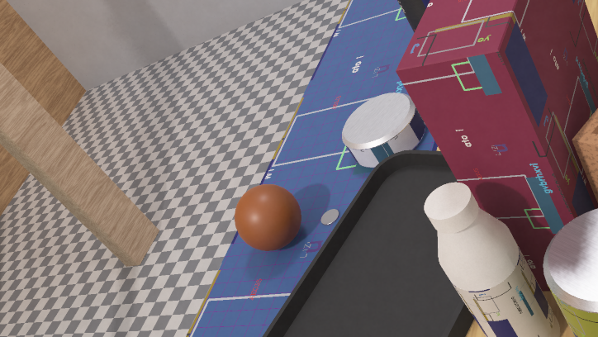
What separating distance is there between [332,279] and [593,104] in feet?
0.892

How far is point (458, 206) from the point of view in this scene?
41.8 centimetres

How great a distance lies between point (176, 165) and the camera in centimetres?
276.8

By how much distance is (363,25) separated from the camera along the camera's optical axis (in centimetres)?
98.9

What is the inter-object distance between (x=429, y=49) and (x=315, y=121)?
460 mm

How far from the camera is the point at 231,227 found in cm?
226.1

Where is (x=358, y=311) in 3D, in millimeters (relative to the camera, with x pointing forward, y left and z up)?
(599, -50, -120)

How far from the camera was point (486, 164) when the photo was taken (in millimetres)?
445

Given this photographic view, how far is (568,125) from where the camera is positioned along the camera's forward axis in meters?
0.455

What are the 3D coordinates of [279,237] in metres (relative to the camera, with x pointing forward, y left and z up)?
(0.690, 0.019, -0.067)

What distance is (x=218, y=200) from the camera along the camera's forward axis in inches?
95.34

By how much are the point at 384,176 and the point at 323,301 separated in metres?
0.147

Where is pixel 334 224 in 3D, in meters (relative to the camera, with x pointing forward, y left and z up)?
(0.708, -0.035, -0.055)

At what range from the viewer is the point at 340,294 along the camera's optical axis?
625mm

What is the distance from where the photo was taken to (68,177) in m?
2.208

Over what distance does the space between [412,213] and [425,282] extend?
0.281 feet

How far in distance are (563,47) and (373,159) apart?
0.291 metres
